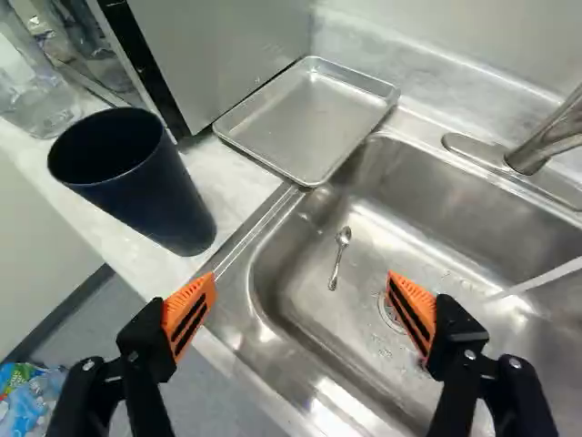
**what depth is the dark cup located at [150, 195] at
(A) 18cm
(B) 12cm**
A

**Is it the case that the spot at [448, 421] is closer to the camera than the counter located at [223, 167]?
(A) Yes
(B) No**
A

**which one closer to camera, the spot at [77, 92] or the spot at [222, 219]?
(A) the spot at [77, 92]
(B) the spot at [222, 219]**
B

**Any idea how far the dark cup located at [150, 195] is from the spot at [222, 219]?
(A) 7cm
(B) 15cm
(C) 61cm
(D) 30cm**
B

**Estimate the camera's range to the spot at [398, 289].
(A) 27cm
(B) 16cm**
B

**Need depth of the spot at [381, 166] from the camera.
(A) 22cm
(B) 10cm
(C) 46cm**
C

